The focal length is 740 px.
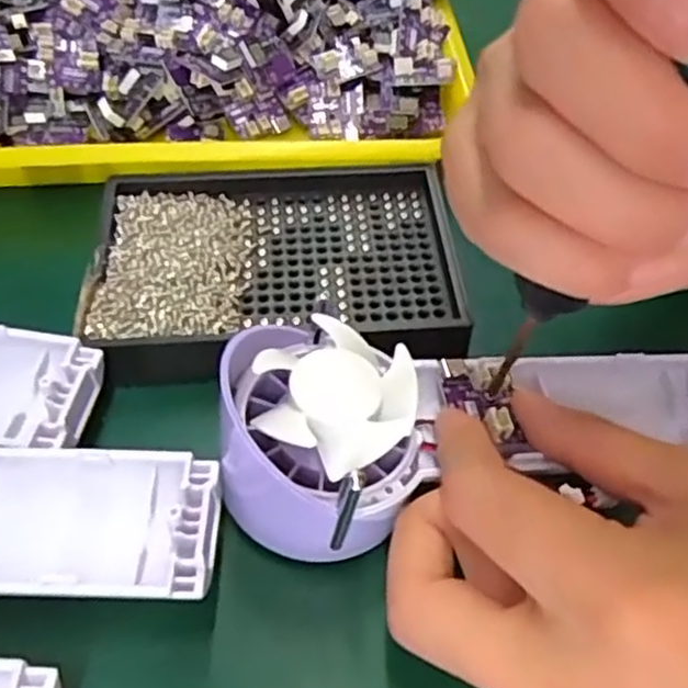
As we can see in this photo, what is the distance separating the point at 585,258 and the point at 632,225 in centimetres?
1.3

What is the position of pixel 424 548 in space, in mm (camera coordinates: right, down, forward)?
(21, 53, 196)

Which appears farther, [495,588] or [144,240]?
[144,240]

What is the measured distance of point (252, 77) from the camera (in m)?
0.345

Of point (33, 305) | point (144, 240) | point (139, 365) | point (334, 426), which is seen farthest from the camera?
point (33, 305)

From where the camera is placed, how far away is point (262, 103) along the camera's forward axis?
0.351 metres

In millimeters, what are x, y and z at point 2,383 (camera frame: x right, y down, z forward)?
(-114, 13, 248)

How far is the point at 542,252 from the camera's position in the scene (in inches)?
6.49

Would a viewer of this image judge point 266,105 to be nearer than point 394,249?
No

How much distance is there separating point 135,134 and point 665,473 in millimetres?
267

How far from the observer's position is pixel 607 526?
0.546 ft

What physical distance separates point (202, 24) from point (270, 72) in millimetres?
39

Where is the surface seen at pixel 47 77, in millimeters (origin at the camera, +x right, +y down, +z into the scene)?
(-138, -124, 342)

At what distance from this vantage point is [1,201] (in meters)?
0.332

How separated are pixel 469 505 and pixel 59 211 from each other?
241 millimetres

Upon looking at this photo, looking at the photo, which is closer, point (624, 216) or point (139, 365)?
point (624, 216)

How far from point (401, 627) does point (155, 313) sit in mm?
142

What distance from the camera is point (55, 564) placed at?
215 mm

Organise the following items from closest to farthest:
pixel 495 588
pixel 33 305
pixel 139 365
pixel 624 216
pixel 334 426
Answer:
pixel 624 216 < pixel 495 588 < pixel 334 426 < pixel 139 365 < pixel 33 305

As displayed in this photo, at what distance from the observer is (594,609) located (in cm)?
15.4

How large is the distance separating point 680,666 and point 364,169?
0.222 meters

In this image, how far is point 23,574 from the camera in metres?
0.214

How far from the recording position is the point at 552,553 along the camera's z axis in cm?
16.4
